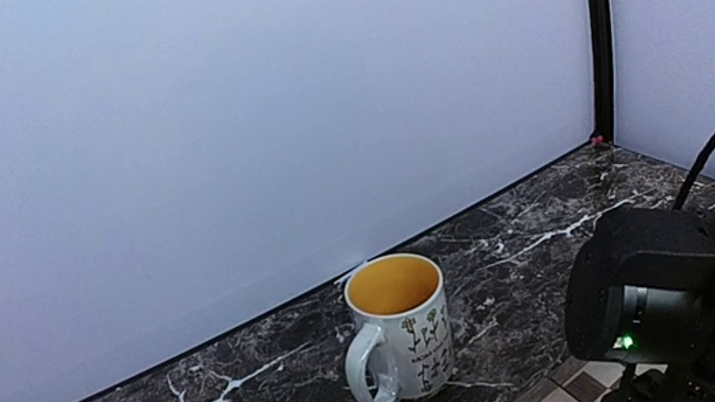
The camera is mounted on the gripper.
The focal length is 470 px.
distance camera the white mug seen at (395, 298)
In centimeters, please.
44.6cm.
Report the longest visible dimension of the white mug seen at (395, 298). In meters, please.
I'd put the white mug seen at (395, 298) at 0.136m.
